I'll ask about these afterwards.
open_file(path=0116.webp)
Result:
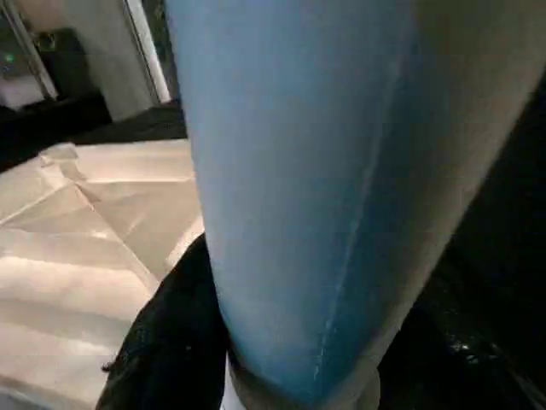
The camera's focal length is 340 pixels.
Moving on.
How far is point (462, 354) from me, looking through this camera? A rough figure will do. About 0.06 metres
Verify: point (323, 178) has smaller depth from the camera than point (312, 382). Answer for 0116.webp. Yes
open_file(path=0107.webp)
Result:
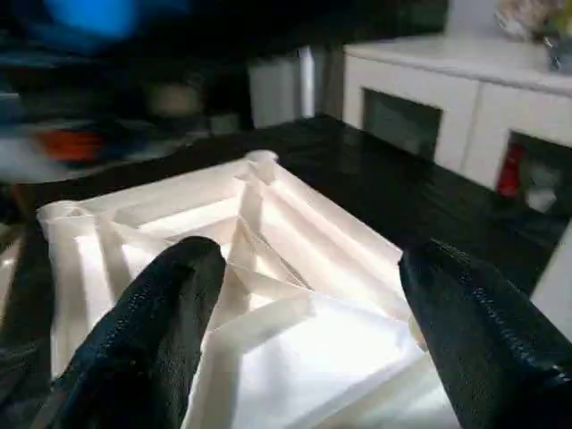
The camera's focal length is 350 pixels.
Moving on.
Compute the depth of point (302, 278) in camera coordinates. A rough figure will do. About 0.42 metres
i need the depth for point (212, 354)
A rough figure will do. About 0.33 metres
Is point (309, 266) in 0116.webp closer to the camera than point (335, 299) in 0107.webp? Yes
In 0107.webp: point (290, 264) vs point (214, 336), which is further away Point (290, 264)
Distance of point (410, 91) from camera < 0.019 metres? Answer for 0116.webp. No
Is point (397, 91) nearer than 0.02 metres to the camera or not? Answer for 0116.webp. No
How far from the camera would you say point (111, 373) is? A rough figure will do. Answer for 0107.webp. About 0.05 metres
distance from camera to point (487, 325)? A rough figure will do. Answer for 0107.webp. About 0.07 metres
